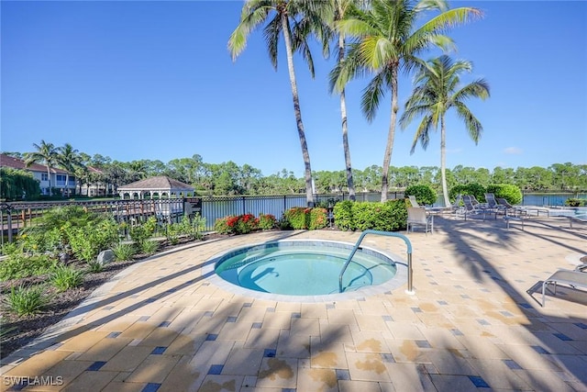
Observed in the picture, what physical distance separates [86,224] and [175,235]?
200cm

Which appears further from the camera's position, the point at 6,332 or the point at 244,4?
the point at 244,4

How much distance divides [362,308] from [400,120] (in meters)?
14.4

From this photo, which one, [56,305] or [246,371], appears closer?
[246,371]

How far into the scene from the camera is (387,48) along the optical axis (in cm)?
767

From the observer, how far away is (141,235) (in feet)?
18.2

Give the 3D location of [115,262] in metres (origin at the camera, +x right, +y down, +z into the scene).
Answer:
(-3.54, 1.31, 4.76)

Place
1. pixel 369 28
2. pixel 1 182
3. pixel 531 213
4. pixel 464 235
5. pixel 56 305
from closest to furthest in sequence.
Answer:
pixel 56 305
pixel 464 235
pixel 369 28
pixel 531 213
pixel 1 182

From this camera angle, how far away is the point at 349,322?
100 inches

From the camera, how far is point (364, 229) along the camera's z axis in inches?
312

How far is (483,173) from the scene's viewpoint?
39094 millimetres

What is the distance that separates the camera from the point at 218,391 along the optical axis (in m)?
1.62

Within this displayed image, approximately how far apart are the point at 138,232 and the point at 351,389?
5596 millimetres

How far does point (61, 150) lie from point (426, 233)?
5466 centimetres

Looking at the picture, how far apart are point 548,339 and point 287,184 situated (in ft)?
154

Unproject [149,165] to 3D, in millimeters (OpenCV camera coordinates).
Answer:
(-37929, -7998, 63312)

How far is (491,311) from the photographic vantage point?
2734 mm

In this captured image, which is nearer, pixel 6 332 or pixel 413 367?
pixel 413 367

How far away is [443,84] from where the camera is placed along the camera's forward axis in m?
14.1

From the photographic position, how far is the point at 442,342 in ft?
7.13

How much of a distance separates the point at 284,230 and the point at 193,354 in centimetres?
643

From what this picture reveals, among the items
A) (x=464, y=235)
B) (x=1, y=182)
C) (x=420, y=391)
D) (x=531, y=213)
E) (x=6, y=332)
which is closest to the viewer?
(x=420, y=391)

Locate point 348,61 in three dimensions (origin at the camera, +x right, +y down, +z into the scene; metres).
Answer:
(2.15, -5.18, 9.27)
